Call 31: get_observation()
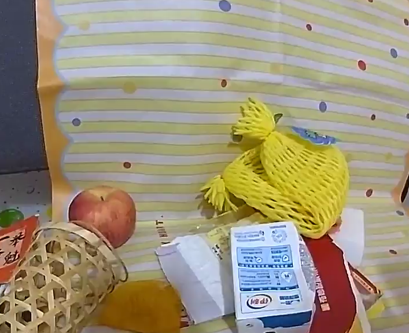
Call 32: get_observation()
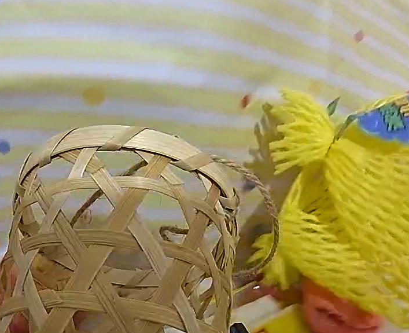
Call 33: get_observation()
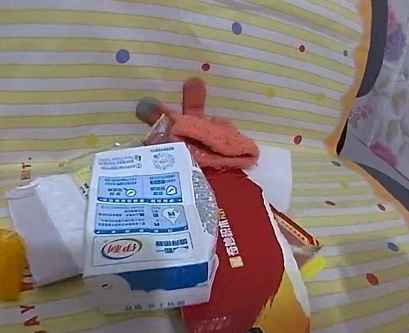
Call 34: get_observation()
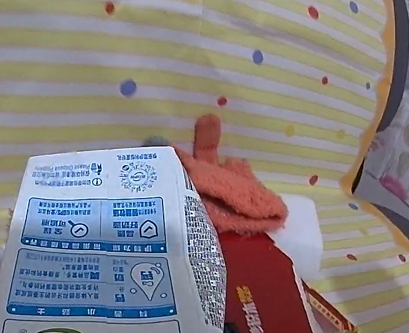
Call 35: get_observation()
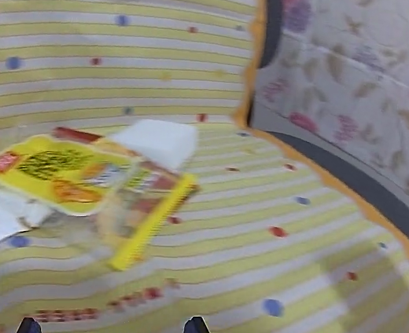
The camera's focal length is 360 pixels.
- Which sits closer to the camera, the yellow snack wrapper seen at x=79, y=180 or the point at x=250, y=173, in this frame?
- the yellow snack wrapper seen at x=79, y=180
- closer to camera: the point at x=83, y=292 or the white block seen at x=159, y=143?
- the point at x=83, y=292
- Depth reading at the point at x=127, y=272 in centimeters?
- 22.5 cm
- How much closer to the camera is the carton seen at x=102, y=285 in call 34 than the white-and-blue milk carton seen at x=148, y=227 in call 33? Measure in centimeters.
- 9.7 cm
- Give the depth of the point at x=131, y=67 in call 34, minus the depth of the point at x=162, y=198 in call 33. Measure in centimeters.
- 7.1 cm
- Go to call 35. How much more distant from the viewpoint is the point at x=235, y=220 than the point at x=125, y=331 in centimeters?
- 13.8 cm
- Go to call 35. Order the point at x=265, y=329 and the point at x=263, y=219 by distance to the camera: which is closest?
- the point at x=265, y=329
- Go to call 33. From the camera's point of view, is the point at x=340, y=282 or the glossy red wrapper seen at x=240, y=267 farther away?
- the point at x=340, y=282
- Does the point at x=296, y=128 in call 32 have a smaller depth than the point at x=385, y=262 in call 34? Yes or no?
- yes
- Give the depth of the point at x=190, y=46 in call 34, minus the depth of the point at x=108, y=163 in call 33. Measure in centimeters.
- 7.2 cm
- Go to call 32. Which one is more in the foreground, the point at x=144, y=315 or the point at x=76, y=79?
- the point at x=144, y=315
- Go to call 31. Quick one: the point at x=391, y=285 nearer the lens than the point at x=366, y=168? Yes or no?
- yes
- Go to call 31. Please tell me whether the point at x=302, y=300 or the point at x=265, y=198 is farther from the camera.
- the point at x=265, y=198
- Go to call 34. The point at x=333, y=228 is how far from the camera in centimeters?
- 38.6 cm
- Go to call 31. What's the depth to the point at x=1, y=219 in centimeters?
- 56.2 cm
